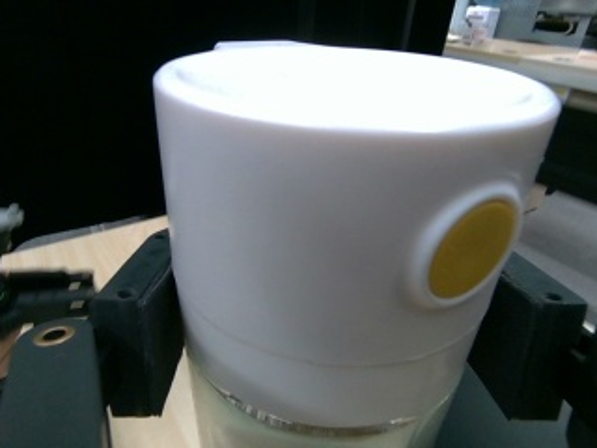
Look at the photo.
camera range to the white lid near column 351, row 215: 5.1 cm
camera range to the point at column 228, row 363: 6.8 cm
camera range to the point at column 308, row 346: 6.2 cm
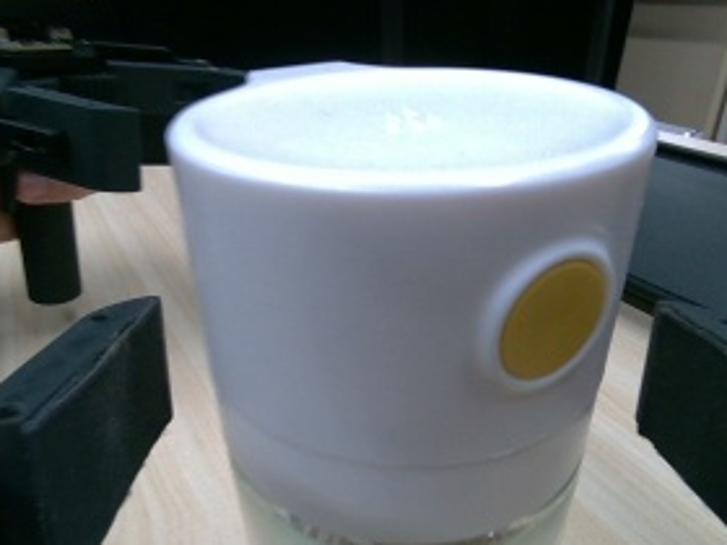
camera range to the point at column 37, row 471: 6.0 cm
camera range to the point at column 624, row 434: 19.9 cm
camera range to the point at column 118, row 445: 7.8 cm
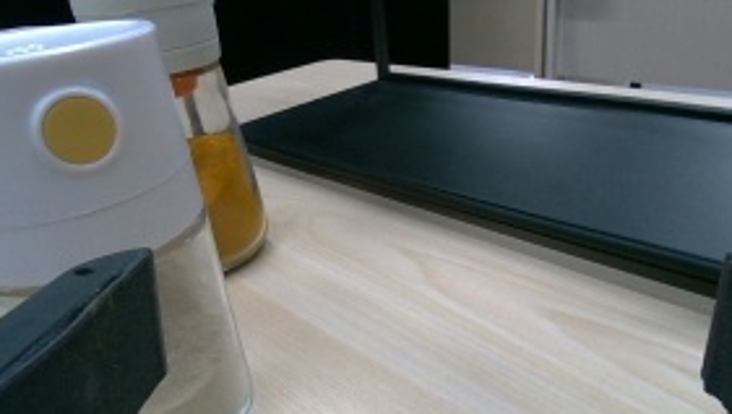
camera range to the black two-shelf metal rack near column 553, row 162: 35.9 cm
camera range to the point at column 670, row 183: 31.9 cm
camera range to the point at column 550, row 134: 40.3 cm
